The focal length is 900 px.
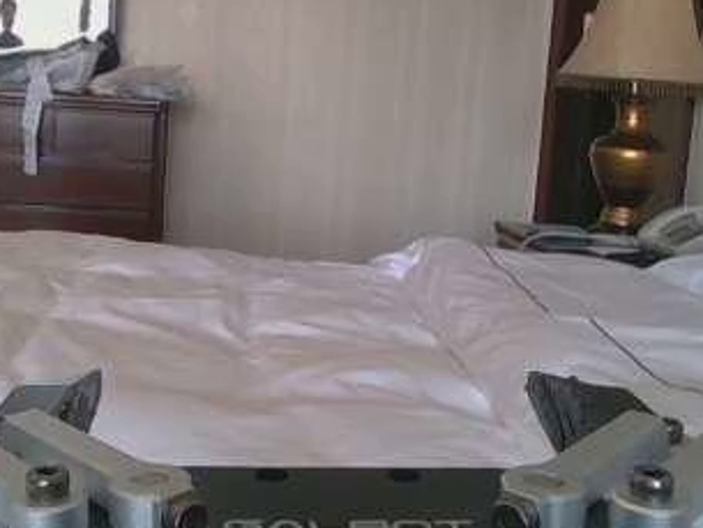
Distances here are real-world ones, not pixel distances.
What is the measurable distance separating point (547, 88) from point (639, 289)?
2.46 m

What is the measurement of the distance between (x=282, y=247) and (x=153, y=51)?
99.2 centimetres

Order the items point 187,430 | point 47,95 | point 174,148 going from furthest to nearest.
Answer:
point 174,148, point 47,95, point 187,430

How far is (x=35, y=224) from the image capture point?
3.21 m

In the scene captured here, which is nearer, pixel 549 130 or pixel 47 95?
pixel 47 95

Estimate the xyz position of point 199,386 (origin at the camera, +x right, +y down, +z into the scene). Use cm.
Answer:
(-17.0, 13.4, 100.6)

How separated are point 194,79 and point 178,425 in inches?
117.81

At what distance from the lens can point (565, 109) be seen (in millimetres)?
3811

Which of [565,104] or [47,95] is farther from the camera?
[565,104]

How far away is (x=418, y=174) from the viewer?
3.91m

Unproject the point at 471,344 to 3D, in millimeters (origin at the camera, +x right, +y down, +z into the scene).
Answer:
(150, 101, 1185)

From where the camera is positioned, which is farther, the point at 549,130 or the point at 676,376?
the point at 549,130

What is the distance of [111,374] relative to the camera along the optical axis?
1.00 meters

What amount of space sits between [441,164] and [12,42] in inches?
72.73

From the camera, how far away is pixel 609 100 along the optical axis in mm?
3730

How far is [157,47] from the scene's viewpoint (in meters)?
3.63

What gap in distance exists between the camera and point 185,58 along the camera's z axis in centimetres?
366.2

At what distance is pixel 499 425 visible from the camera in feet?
3.19

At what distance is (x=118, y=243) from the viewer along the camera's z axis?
5.866 feet

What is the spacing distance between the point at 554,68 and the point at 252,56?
4.167 ft

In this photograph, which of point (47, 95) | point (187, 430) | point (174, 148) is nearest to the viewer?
point (187, 430)

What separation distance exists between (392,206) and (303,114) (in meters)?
0.56

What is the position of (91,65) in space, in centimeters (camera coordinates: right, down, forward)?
(-97.0, -73.8, 324.3)
